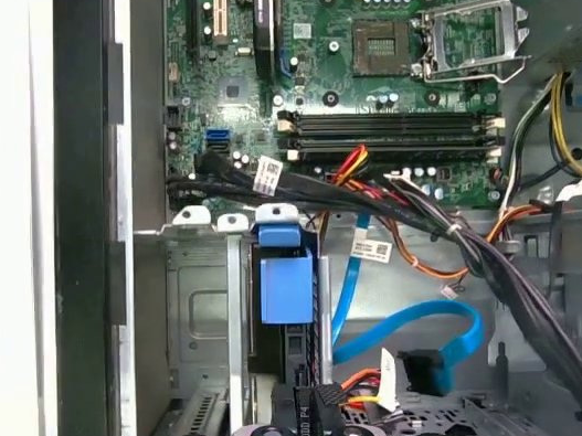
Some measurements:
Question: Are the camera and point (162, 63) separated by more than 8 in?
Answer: yes

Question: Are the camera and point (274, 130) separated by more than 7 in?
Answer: yes

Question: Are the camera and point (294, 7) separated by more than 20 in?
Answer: no

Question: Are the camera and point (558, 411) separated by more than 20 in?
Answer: no

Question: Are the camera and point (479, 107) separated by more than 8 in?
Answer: yes

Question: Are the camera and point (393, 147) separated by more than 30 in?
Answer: no

